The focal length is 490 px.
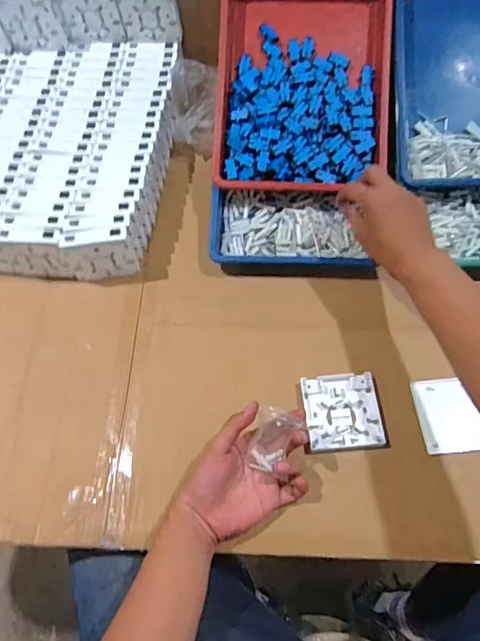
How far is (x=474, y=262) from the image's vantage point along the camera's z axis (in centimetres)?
66.7

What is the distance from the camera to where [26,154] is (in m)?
0.684

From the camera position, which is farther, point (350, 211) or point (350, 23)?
point (350, 23)

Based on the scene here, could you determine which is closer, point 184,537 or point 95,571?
point 184,537

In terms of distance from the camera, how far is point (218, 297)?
657mm

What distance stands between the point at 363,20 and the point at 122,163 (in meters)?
0.403

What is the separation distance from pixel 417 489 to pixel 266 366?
0.219 meters

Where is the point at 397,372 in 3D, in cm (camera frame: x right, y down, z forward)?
(19.5, 6.4, 60.5)

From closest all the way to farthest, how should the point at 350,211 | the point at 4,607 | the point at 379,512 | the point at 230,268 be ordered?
the point at 379,512 → the point at 350,211 → the point at 230,268 → the point at 4,607

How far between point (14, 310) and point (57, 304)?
0.197ft

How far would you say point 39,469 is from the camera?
578 mm

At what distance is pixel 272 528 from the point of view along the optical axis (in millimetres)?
544

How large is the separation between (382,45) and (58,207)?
495 mm

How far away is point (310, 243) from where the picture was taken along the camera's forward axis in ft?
2.202

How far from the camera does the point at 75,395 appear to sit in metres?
0.620

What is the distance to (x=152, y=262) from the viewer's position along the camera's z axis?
2.290 feet

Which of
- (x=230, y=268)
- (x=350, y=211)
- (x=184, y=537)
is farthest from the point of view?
(x=230, y=268)

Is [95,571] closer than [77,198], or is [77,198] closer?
[95,571]

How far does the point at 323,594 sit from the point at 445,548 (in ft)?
2.455

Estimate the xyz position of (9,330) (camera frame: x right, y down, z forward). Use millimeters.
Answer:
(-321, 14, 678)

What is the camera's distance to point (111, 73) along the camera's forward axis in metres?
0.748

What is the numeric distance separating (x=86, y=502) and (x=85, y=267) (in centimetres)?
29.9

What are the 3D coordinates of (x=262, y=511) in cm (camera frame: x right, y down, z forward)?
(2.4, 20.3, 52.7)
